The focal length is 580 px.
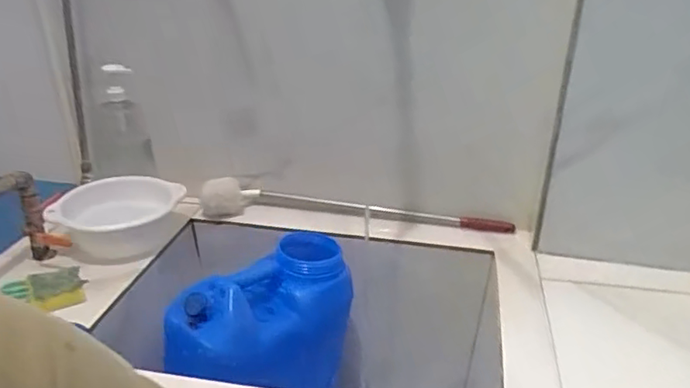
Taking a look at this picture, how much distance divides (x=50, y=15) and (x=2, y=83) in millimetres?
247

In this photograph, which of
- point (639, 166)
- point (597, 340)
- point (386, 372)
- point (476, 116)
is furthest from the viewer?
point (386, 372)

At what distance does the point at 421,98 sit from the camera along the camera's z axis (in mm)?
1053

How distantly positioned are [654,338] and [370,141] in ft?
1.941

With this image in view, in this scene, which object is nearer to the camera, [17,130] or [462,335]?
[462,335]

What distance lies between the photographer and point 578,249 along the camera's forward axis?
1.022 m

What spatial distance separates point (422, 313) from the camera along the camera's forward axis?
112.4 centimetres

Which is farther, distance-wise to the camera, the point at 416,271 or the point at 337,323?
the point at 416,271

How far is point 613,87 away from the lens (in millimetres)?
908

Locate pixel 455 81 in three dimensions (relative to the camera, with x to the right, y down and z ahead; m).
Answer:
(0.191, -0.193, 1.011)

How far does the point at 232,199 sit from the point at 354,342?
14.94 inches

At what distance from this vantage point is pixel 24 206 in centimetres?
96.6

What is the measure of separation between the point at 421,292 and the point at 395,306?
5.8cm

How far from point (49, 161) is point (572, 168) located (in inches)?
41.93

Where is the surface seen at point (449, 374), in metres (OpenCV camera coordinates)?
(0.213, 0.368, 1.179)

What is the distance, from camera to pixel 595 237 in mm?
1011

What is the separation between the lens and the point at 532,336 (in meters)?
0.889

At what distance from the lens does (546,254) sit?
3.417 ft

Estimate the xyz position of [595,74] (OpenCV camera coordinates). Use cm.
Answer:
(38.5, -18.4, 90.0)

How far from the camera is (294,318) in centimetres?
95.1

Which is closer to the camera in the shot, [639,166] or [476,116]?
[639,166]

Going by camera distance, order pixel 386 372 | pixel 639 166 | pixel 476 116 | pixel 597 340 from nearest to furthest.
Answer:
pixel 597 340, pixel 639 166, pixel 476 116, pixel 386 372

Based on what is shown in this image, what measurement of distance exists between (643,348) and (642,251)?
21.2cm
